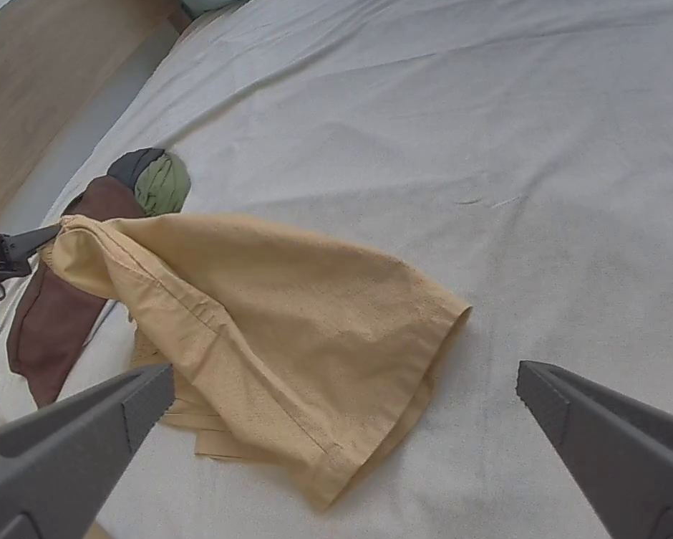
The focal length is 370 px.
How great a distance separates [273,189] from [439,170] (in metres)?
0.24

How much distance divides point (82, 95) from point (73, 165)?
0.724 feet

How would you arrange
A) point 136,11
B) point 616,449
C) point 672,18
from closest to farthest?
point 616,449 < point 672,18 < point 136,11

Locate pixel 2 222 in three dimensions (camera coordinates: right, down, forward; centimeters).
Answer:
(-90.0, -7.4, 79.5)

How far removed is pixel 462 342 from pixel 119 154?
885 millimetres

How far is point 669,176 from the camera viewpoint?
281mm

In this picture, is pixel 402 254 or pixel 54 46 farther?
pixel 54 46

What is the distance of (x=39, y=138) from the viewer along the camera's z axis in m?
0.83

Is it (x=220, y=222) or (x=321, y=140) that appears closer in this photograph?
(x=220, y=222)

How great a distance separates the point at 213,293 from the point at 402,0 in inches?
27.50

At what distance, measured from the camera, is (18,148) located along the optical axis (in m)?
0.79

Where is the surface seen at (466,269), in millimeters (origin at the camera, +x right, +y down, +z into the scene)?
(124, 3, 347)

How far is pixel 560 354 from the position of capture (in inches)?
10.90

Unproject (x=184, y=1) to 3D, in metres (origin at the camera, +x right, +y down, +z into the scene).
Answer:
(-0.598, -0.980, 1.107)

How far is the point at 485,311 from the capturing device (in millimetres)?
323

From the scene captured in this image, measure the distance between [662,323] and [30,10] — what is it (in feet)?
4.84

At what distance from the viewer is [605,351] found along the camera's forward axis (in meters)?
0.26

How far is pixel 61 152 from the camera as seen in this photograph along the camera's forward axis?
92.1 cm

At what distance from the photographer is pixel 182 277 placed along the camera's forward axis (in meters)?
0.41

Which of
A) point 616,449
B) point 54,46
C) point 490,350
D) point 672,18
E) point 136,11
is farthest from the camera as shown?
point 136,11

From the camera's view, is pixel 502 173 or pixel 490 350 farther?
pixel 502 173

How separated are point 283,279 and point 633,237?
334mm

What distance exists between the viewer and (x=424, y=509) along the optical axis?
27.5 cm
